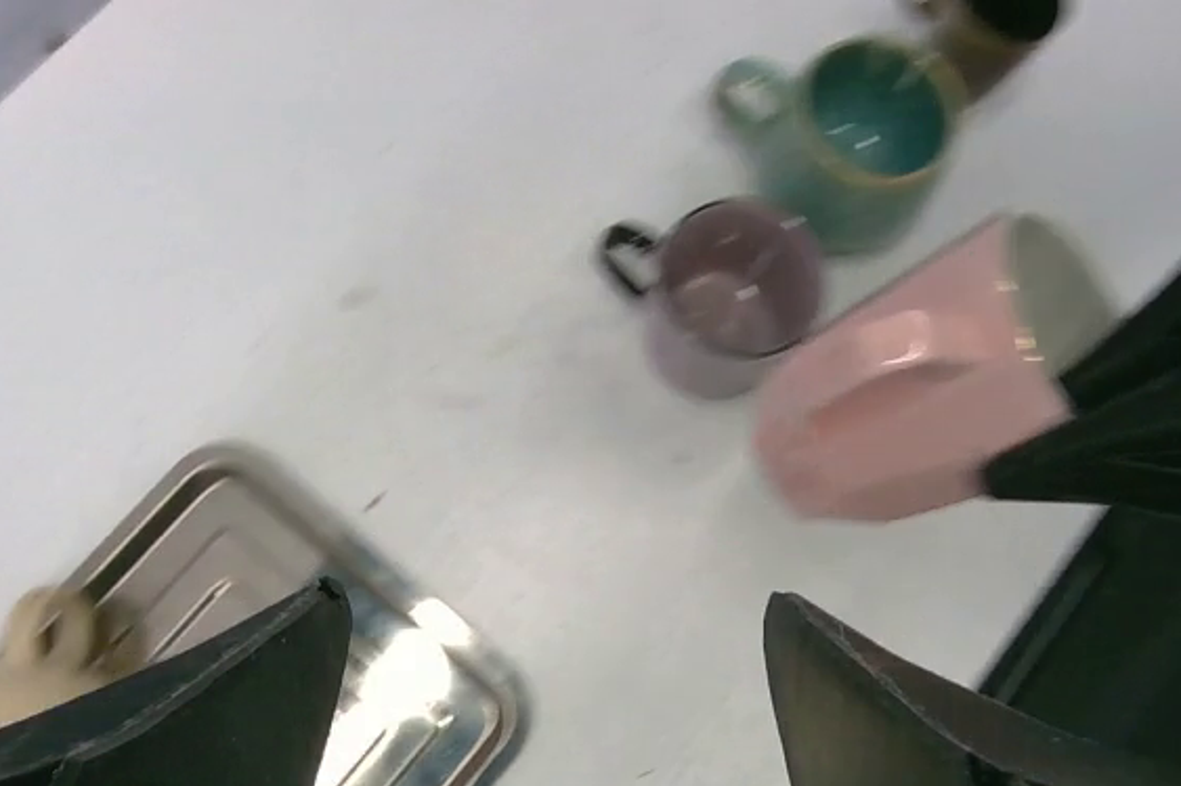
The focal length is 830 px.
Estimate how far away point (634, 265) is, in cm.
48.2
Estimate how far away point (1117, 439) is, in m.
0.210
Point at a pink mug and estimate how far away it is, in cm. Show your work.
Location: (888, 409)
Endpoints: (780, 491), (1096, 281)
Size in the image = sqrt((1096 - 780)**2 + (491 - 281)**2) = 379 px
Real size ~ 12.3 cm
Depth = focal length * real size / size in the image = 830 * 12.3 / 379 = 26.9 cm
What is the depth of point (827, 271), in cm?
52.2
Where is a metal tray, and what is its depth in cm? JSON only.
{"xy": [227, 535], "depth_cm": 48.0}
